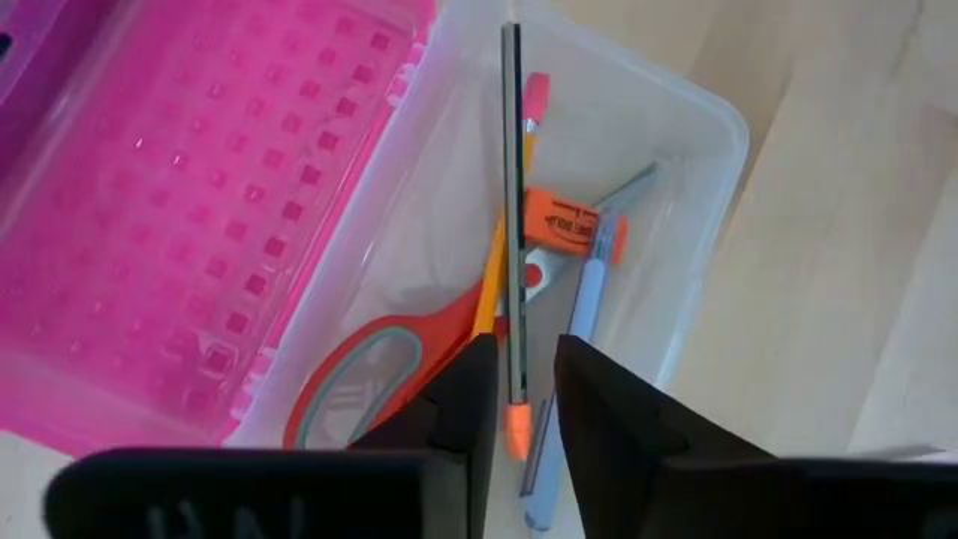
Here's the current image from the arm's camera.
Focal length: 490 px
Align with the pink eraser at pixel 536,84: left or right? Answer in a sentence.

With respect to the fingers, the pink eraser at pixel 536,84 is located on the right.

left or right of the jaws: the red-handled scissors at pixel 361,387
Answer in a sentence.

With respect to the fingers, the red-handled scissors at pixel 361,387 is located on the left.

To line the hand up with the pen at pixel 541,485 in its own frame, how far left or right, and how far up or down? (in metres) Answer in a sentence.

To line the gripper up with the pen at pixel 541,485 in its own frame, it should move 0.014 metres right and 0.099 metres down.

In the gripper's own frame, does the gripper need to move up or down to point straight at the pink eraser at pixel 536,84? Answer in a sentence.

For pointing at the pink eraser at pixel 536,84, the required vertical shift in the gripper's own frame is up.

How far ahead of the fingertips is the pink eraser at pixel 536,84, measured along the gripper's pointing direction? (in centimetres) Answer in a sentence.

In the pointing direction, the distance still to close between the jaws and the pink eraser at pixel 536,84 is 13.6 centimetres.

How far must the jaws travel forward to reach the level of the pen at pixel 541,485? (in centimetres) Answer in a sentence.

The fingertips would draw level with the pen at pixel 541,485 after a forward move of 6.6 centimetres.

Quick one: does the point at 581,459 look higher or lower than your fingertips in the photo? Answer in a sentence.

In the photo, the point at 581,459 appears lower than the fingertips.

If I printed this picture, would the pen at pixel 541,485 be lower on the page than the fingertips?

Yes.

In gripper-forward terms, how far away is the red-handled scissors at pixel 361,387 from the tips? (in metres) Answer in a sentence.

The red-handled scissors at pixel 361,387 lies ahead of the gripper tips, along the gripper axis, by 0.079 metres.

